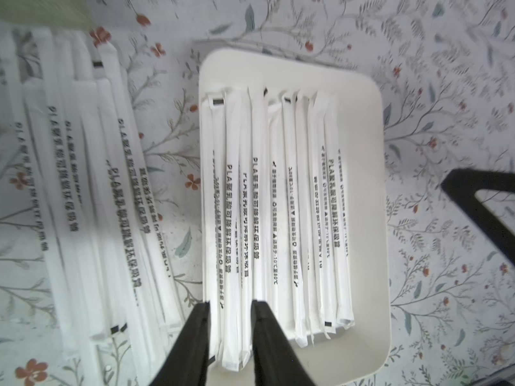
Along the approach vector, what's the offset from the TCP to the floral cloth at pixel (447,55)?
Approximately 28.9 cm.
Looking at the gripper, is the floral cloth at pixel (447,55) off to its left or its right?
Right.
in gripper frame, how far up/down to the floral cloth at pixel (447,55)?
11.1 cm up.
